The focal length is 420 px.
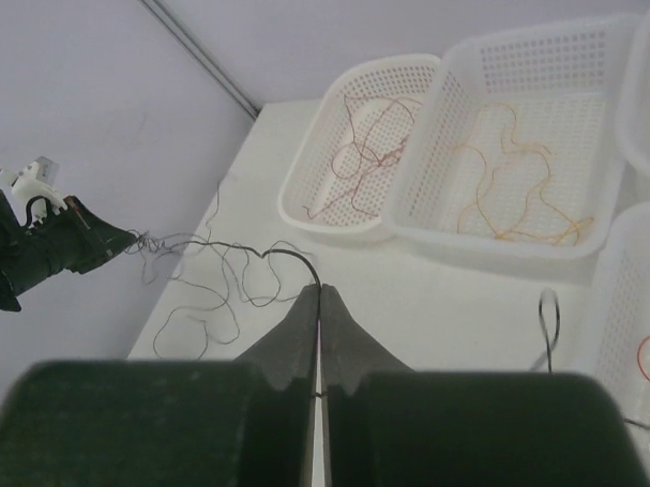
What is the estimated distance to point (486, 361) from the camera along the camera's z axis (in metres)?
0.526

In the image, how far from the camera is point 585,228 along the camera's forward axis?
1.711 feet

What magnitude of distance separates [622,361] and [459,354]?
17.8 centimetres

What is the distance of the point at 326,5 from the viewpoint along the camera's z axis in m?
0.718

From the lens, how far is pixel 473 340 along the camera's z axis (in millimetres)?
545

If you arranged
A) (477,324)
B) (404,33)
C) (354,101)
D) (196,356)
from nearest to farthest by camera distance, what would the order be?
(477,324), (404,33), (196,356), (354,101)

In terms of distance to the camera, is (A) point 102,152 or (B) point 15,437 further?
(A) point 102,152

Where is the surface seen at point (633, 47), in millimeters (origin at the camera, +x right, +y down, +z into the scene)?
(345, -219, 462)

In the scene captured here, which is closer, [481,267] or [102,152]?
[481,267]

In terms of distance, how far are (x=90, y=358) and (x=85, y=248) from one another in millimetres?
489

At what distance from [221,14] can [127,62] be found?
0.224 metres

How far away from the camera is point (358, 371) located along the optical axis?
0.071 meters

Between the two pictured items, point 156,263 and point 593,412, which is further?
point 156,263

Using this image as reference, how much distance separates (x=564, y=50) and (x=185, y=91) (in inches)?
30.97

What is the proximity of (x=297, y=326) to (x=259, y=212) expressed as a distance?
2.654 ft

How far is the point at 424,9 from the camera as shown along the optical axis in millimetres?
646

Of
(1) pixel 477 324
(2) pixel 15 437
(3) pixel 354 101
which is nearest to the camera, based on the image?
(2) pixel 15 437

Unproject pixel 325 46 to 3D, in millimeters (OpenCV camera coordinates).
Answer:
(0, -387, 812)

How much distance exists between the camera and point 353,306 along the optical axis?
0.664m

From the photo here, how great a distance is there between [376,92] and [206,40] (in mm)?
425

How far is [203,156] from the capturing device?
1052 millimetres

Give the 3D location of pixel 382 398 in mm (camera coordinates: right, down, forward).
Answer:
(4, 12, 31)

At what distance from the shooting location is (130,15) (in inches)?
33.68
